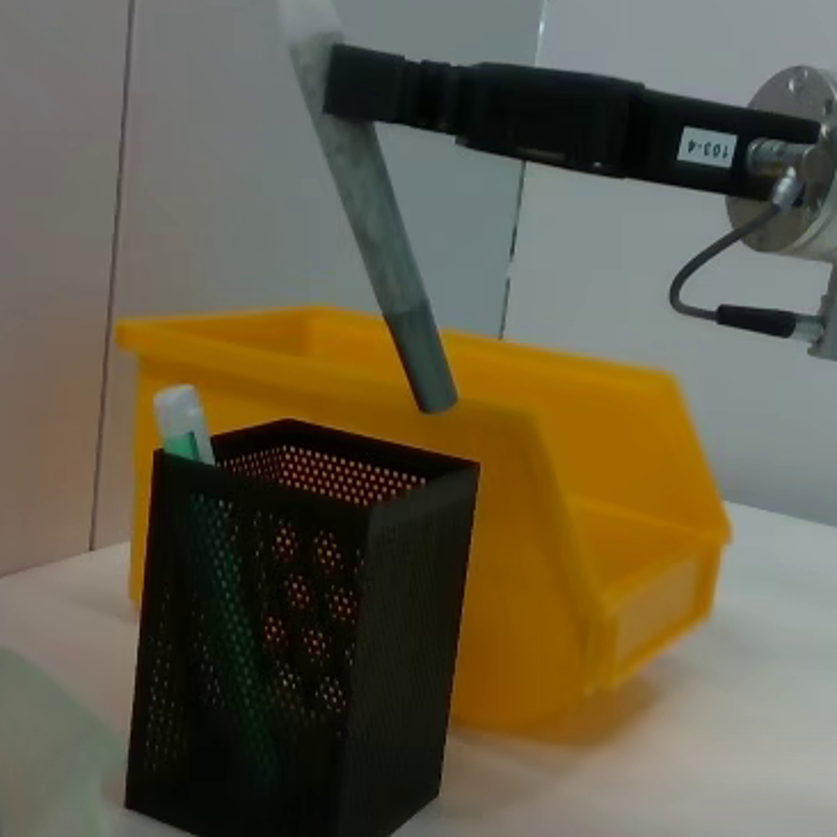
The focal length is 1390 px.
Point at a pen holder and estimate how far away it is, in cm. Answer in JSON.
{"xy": [305, 575], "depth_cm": 37.8}
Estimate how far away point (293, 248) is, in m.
0.743
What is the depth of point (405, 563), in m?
0.391
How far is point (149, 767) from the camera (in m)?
0.410
